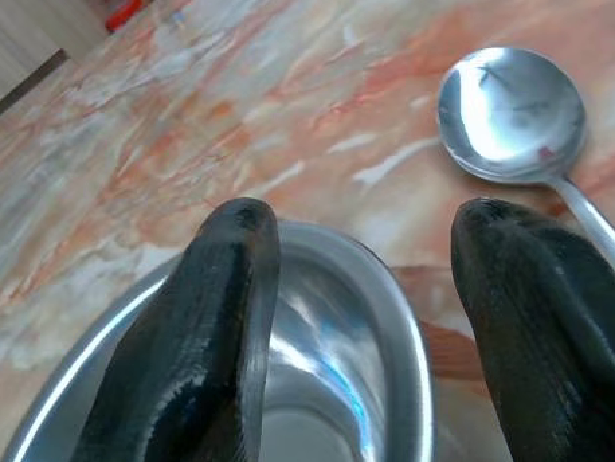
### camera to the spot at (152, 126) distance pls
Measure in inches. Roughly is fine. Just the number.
17

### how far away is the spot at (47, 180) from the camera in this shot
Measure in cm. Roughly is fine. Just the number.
50

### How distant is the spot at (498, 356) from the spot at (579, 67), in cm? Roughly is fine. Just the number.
14

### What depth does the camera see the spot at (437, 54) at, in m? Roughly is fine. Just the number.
0.24

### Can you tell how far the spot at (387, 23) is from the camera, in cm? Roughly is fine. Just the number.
29

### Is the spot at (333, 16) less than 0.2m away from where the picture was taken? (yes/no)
no

